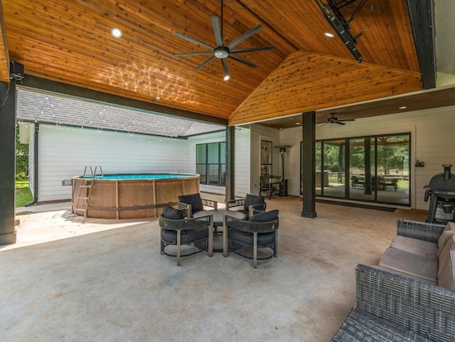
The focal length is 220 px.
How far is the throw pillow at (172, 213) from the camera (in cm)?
345.7
